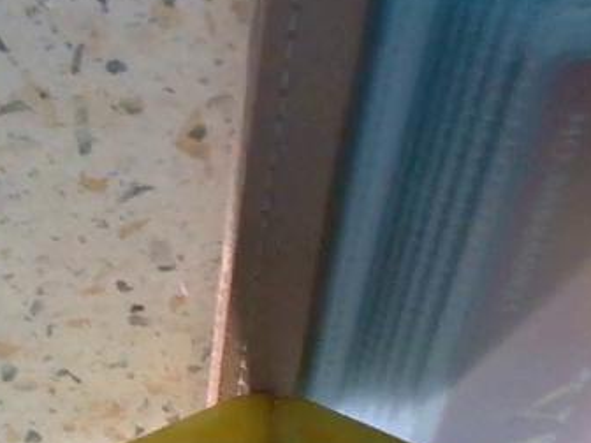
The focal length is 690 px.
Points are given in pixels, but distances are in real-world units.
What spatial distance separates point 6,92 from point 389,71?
0.04 meters

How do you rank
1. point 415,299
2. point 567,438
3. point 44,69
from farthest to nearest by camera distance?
point 567,438 → point 415,299 → point 44,69

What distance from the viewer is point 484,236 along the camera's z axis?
0.258 ft

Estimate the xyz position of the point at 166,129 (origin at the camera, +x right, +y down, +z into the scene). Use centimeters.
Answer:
(-1.4, -1.0, 7.3)

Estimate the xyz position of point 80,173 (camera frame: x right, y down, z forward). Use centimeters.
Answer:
(-2.3, -0.5, 7.2)

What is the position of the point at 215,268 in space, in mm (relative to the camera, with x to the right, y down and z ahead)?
(-10, 6, 86)

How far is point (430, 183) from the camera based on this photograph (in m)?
0.08

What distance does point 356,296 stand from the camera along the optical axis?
8.7 centimetres

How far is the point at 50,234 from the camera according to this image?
0.244 feet

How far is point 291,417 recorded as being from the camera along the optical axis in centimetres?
8.3

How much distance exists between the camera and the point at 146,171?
75 mm

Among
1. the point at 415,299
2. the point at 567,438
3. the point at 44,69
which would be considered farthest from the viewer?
the point at 567,438

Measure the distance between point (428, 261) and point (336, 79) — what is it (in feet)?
0.08

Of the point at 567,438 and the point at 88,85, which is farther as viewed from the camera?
the point at 567,438

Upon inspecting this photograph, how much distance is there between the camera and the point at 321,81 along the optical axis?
0.07m

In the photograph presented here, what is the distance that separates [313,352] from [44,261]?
0.04 meters

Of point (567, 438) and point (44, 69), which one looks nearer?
point (44, 69)

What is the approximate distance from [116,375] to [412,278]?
0.04 metres

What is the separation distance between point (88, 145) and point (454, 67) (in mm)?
39

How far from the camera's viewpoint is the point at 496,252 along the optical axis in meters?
0.08

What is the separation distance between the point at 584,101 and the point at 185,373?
0.199 feet

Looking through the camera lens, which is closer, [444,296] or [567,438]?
[444,296]

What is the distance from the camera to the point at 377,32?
0.07 meters
